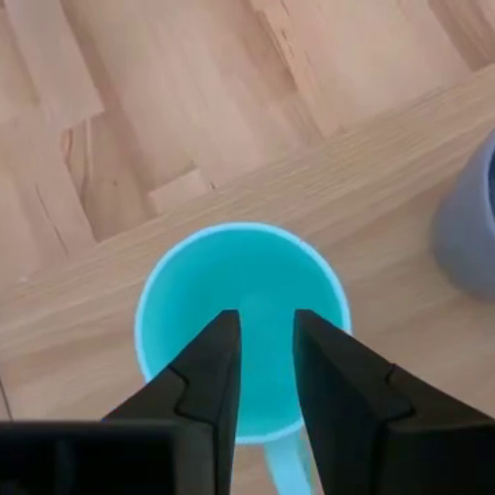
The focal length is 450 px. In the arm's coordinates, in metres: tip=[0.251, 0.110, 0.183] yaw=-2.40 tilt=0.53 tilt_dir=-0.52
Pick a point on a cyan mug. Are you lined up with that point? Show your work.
Cyan mug: at (241, 267)
Where the gripper would land: (300, 320)
Error right in the picture ≈ -0.027 m
Error up in the picture ≈ 0.027 m
Picture right, in the arm's axes = (cos(yaw), sin(yaw)) = (cos(-2.40), sin(-2.40)) = (-0.737, -0.675)
Picture up, in the arm's axes = (-sin(yaw), cos(yaw)) = (0.675, -0.737)
Move = error right · picture right + error up · picture up = -0.027 · (-0.737, -0.675) + 0.027 · (0.675, -0.737) = (0.038, -0.002) m
Goal = tip + move = (0.251, 0.110) + (0.038, -0.002) = (0.289, 0.108) m
Distance to move = √(0.038² + (-0.002)²) = 0.038 m
Lined up (within 0.02 m)? 0.038 ≥ 0.02, so no
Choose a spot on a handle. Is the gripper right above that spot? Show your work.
Handle: at (283, 448)
Where the gripper would land: (300, 320)
Error right in the picture ≈ -0.004 m
Error up in the picture ≈ -0.049 m
Picture right, in the arm's axes = (cos(yaw), sin(yaw)) = (cos(-2.40), sin(-2.40)) = (-0.737, -0.675)
Picture up, in the arm's axes = (-sin(yaw), cos(yaw)) = (0.675, -0.737)
Move = error right · picture right + error up · picture up = -0.004 · (-0.737, -0.675) + (-0.049) · (0.675, -0.737) = (-0.030, 0.039) m
Goal = tip + move = (0.251, 0.110) + (-0.030, 0.039) = (0.221, 0.149) m
Distance to move = √((-0.030)² + 0.039²) = 0.049 m
Lined up (within 0.02 m)? 0.049 ≥ 0.02, so no
